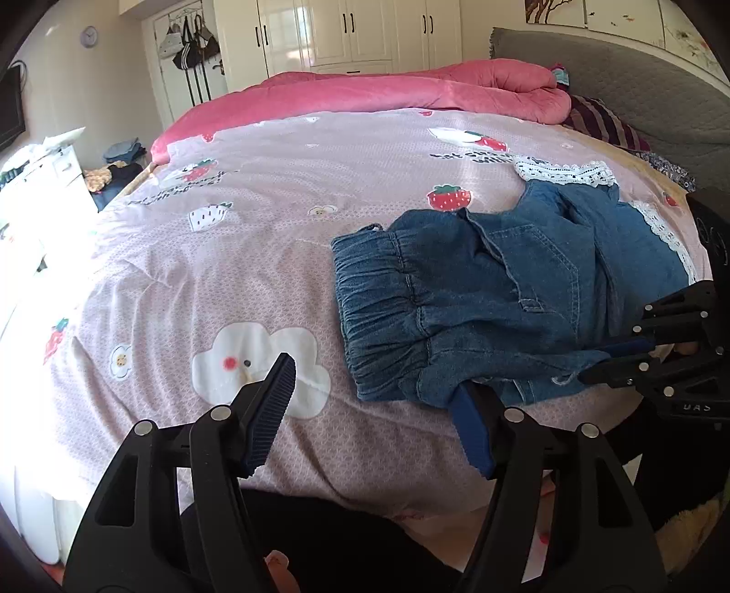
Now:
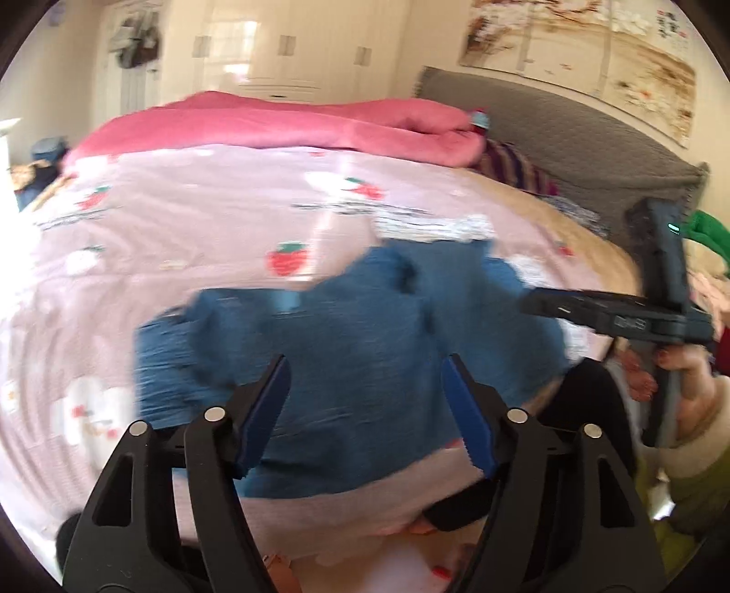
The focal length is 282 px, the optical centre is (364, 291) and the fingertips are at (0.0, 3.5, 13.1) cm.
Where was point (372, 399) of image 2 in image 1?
[574, 325]
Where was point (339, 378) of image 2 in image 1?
[549, 299]
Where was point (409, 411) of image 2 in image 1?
[593, 341]
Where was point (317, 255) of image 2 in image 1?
[476, 194]
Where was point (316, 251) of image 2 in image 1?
[474, 191]
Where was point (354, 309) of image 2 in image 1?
[550, 233]
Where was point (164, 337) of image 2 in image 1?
[371, 243]
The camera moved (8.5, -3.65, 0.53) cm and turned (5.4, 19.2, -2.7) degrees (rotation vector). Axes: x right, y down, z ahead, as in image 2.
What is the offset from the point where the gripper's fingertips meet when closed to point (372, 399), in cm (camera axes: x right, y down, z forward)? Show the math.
Same point in image 1: (574, 325)
Lens distortion: too large to triangulate
Estimated depth ≈ 19.0 cm
Right of the camera ≈ 0.6 cm
Down from the camera ≈ 7.7 cm
From the fingertips = (right, down, depth) − fingertips = (0.6, 7.7, 19.0) − (0.0, 3.5, 13.1) = (0.6, 4.2, 5.9) cm
Would the fingertips close on that exact spot? no
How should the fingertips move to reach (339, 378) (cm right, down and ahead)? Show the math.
Same point in image 1: (549, 299)
Lens distortion: too large to triangulate
Estimated depth ≈ 19.4 cm
Right of the camera ≈ -1.8 cm
Down from the camera ≈ 6.3 cm
From the fingertips = (right, down, depth) − fingertips = (-1.8, 6.3, 19.4) − (0.0, 3.5, 13.1) = (-1.8, 2.8, 6.3) cm
Would the fingertips close on that exact spot? no
